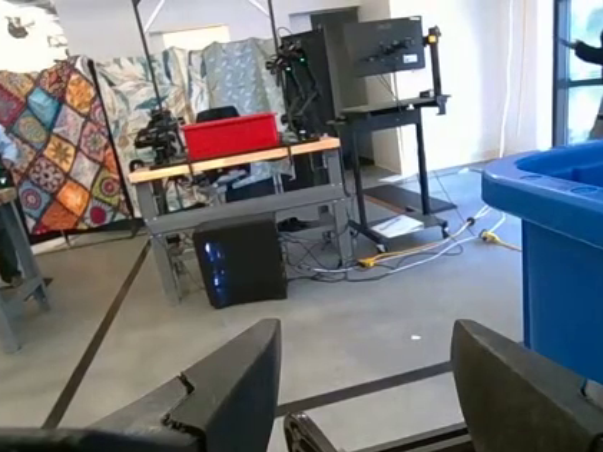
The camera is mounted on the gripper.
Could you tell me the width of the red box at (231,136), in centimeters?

19.4 centimeters

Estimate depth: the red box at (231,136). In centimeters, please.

268.4 centimeters

